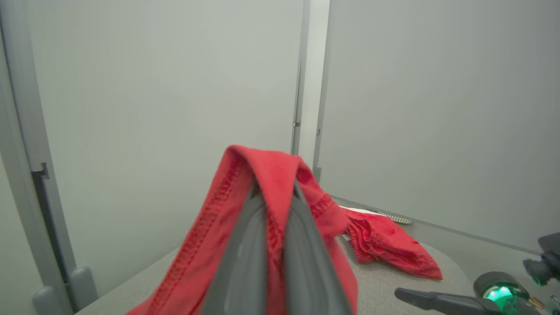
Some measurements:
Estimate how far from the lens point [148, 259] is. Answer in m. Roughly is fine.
The depth is 0.63 m.
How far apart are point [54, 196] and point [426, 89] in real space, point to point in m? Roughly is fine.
Just about 1.10 m.
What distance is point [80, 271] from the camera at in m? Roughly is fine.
0.47 m.
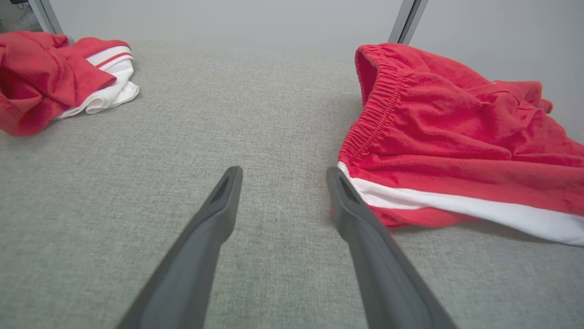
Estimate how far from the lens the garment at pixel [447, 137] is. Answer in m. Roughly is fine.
The depth is 0.15 m.
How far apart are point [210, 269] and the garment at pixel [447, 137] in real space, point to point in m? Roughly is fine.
Just about 0.16 m.
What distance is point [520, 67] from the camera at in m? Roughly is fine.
0.65 m.
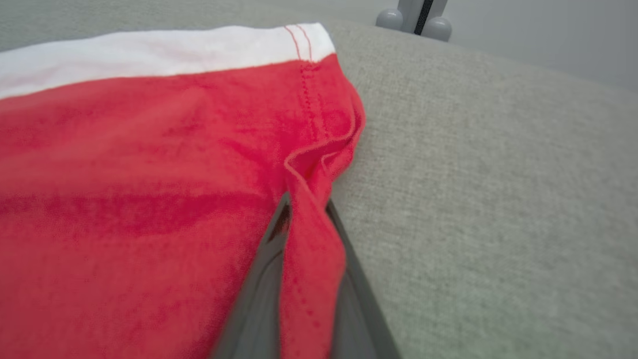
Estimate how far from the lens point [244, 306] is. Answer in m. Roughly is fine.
The depth is 0.06 m.
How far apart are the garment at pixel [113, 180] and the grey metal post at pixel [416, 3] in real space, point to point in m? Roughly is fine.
Just about 0.45 m.
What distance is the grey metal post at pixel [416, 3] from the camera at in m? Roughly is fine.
0.40 m.
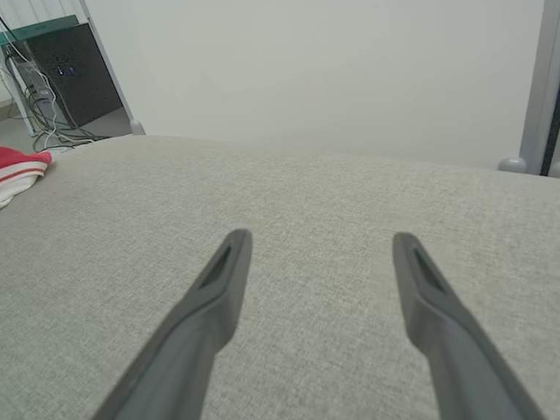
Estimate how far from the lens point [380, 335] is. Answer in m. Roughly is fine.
The depth is 0.16 m.
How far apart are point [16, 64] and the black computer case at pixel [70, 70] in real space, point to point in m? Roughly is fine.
Just about 0.21 m.
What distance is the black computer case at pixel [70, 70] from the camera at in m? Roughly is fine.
1.83 m.
